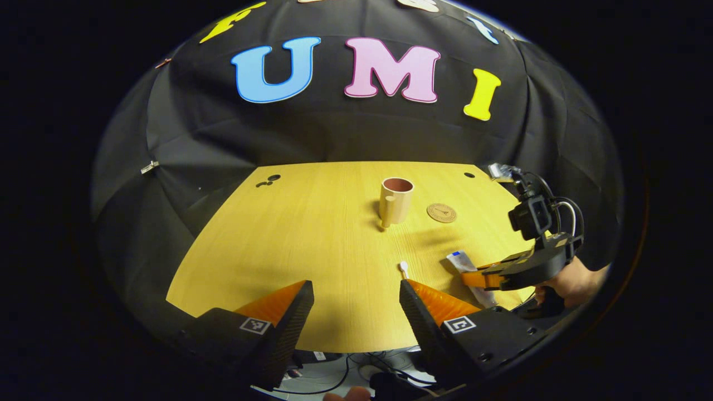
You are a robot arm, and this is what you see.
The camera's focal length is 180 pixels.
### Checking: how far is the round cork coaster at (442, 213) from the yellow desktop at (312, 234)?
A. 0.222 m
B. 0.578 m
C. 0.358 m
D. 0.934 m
C

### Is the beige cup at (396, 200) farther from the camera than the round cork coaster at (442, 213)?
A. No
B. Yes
A

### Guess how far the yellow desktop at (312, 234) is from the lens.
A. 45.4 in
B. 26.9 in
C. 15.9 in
C

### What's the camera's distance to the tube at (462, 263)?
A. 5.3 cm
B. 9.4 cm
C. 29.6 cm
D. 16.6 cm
C

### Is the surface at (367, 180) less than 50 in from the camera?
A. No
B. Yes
B

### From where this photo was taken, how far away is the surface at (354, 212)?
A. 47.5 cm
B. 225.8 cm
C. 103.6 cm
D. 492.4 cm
A

